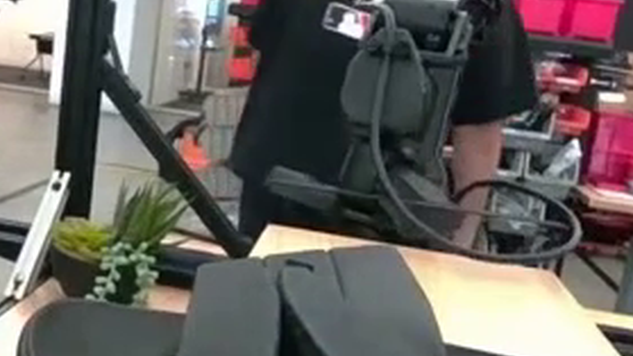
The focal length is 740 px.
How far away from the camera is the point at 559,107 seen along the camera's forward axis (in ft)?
7.30

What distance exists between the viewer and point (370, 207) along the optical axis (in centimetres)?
60.6

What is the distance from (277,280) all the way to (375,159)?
484 mm

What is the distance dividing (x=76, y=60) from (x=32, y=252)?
0.20 metres

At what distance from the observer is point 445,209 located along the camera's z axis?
0.60 meters

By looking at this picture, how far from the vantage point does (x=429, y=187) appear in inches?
23.65

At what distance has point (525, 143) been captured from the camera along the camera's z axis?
7.188ft

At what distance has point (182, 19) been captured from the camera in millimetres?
4843

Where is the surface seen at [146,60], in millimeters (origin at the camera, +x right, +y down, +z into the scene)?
(-1161, -802, 4869)

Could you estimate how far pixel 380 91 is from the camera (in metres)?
0.56

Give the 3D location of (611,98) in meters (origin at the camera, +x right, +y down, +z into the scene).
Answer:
(0.886, -0.244, 2.403)

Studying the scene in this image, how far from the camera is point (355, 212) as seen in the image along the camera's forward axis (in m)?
0.60

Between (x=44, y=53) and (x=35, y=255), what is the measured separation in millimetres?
4407

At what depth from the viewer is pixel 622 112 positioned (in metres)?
2.38

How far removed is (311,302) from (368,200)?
51.0cm

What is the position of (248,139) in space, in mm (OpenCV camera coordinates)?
(-113, -62, 1182)
